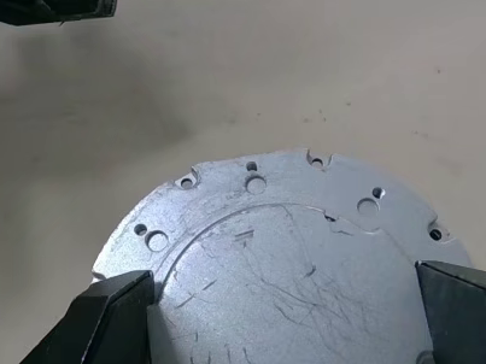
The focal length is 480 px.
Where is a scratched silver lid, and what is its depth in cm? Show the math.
Pixel: (290, 342)
Edges: (99, 257), (430, 351)
Span in the image = sqrt((430 - 99)**2 + (351 - 257)**2) = 344 px
Real span ~ 7.1 cm
Distance = focal length * real span / span in the image = 480 * 7.1 / 344 = 9.9 cm
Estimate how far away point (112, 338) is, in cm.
7.6
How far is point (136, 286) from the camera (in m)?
0.091
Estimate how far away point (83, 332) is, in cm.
7.2
